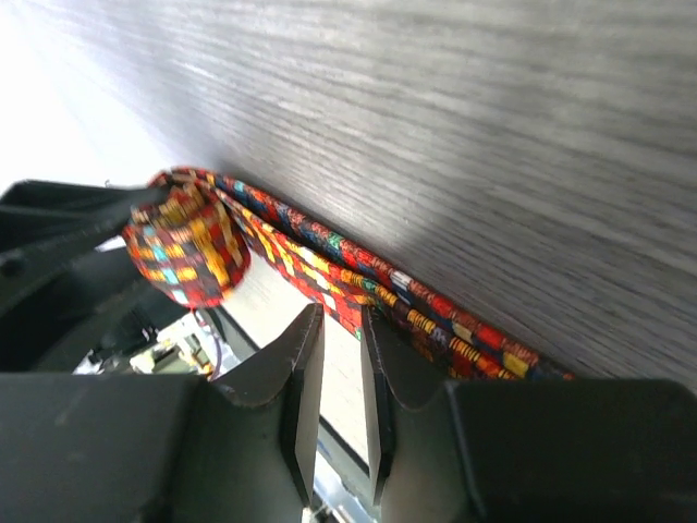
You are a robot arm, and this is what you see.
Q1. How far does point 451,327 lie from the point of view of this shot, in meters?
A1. 0.113 meters

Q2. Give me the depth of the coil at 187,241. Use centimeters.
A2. 17.8 centimeters

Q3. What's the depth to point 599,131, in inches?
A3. 2.4 inches

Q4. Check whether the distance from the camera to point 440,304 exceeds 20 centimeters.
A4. No

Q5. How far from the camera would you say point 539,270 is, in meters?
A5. 0.083 meters

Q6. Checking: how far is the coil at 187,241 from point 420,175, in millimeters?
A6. 118 millimeters

